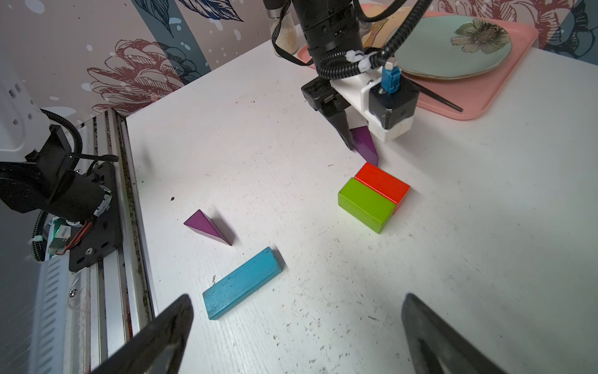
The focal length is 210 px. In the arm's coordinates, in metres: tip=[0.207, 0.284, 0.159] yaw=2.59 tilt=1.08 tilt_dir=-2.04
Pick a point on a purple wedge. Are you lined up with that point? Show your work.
Purple wedge: pixel (363, 142)
Spot straight below the gripper: (320, 326)
Gap right in the picture ≈ 0.075 m
Gap up in the picture ≈ 0.201 m
Picture right, in the arm's axes = (cos(yaw), sin(yaw)) = (cos(2.59), sin(2.59)) = (-0.852, 0.524)
Picture up, in the arm's axes = (-sin(yaw), cos(yaw)) = (-0.524, -0.852)
Move = gap right * picture right + gap up * picture up = 0.075 * (-0.852, 0.524) + 0.201 * (-0.524, -0.852) = (-0.169, -0.132) m
New position = tip + move = (0.207, 0.284) + (-0.169, -0.132) = (0.038, 0.152) m
Distance to move = sqrt((-0.169)^2 + (-0.132)^2) = 0.214 m
Lined up (within 0.02 m)? 0.214 >= 0.02, so no
